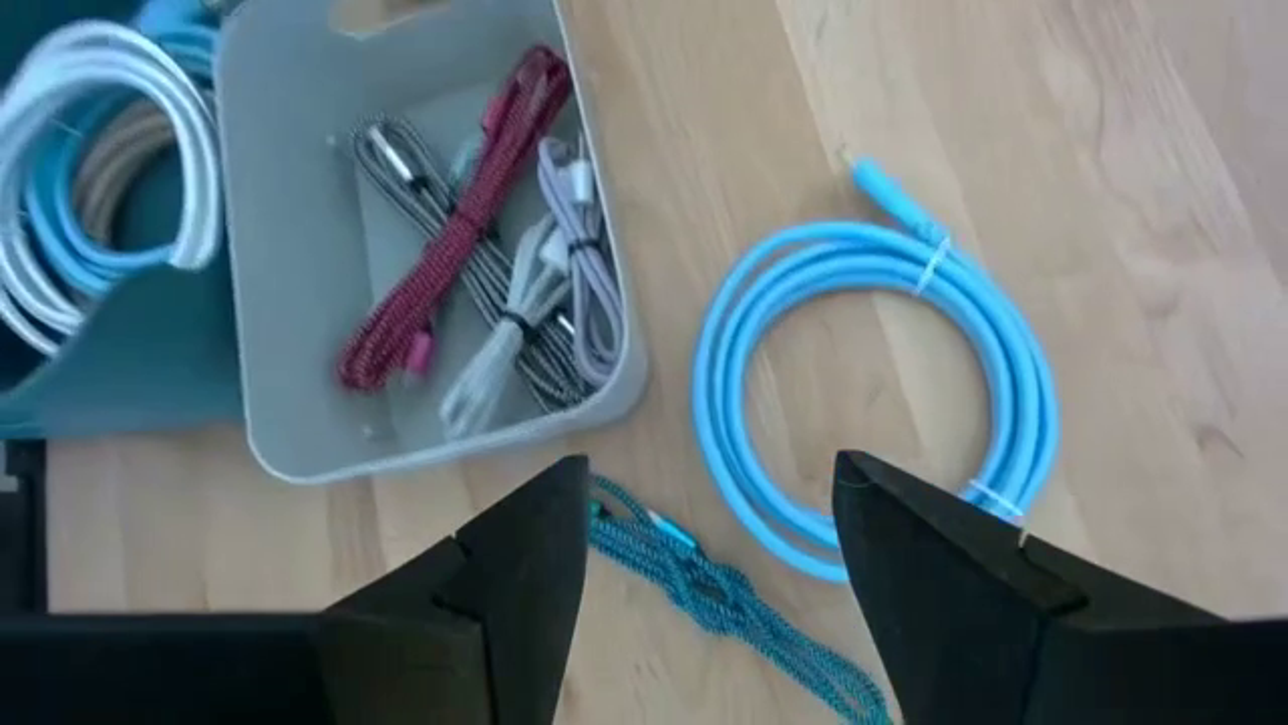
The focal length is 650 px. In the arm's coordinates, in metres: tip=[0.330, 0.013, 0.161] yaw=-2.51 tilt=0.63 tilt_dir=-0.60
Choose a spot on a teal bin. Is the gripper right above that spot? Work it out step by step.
Teal bin: pixel (141, 375)
Spot straight below the gripper: (768, 502)
Gap right in the image ≈ -0.230 m
Gap up in the image ≈ 0.047 m
Image right, in the arm's axes = (cos(yaw), sin(yaw)) = (cos(-2.51), sin(-2.51)) = (-0.807, -0.590)
Image up, in the arm's axes = (-sin(yaw), cos(yaw)) = (0.590, -0.807)
Move = gap right × image right + gap up × image up = -0.230 × (-0.807, -0.590) + 0.047 × (0.590, -0.807) = (0.213, 0.098) m
New position = tip + move = (0.330, 0.013) + (0.213, 0.098) = (0.543, 0.111) m
Length of the move = √(0.213² + 0.098²) = 0.234 m
Lined up (within 0.02 m)? 0.234 ≥ 0.02, so no
